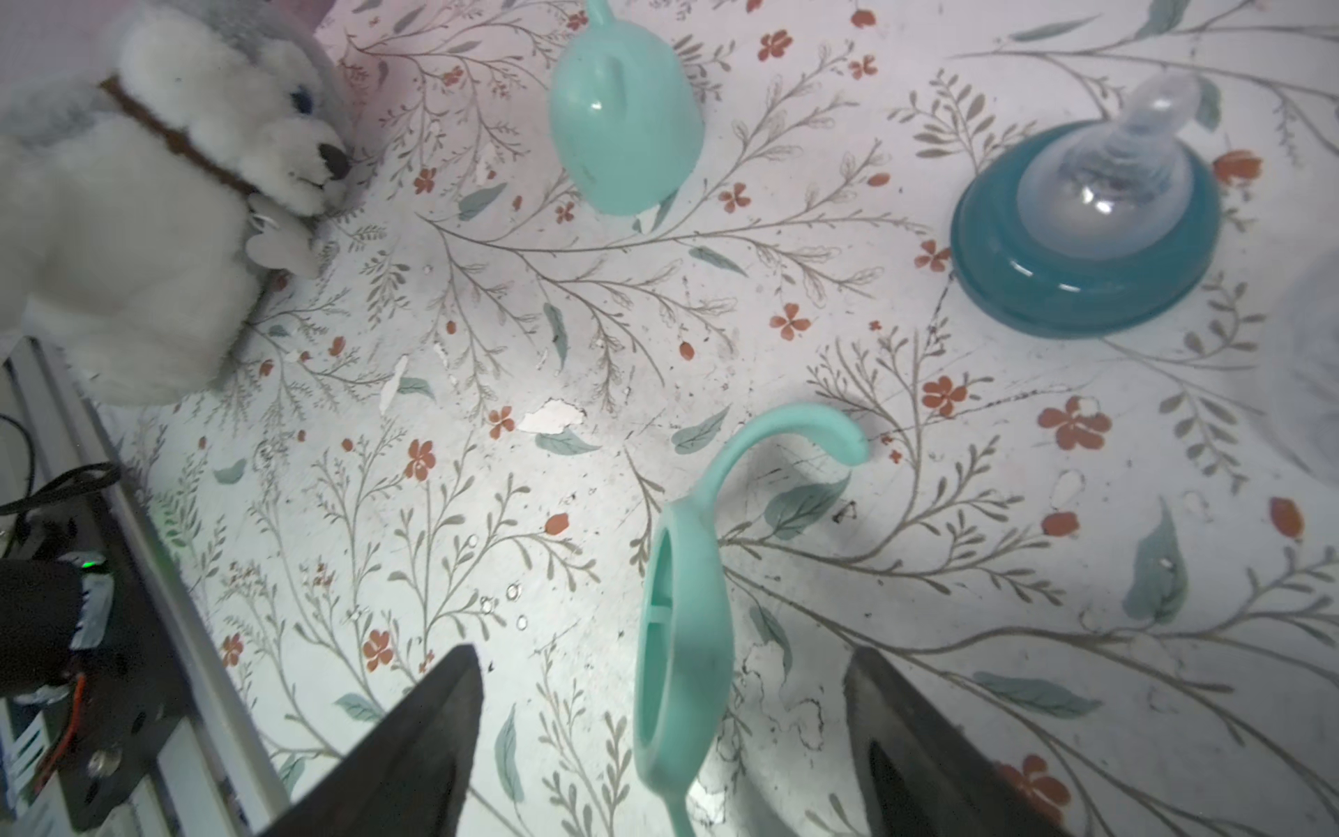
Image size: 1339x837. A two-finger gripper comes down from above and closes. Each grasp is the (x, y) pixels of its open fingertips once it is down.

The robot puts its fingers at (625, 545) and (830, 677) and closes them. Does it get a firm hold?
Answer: Yes

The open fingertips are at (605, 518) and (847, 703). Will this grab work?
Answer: Yes

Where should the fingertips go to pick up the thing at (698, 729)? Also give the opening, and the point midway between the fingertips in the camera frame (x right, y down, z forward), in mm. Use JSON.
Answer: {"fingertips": [[621, 501], [821, 680]], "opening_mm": 73, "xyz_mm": [13, 46, 136]}

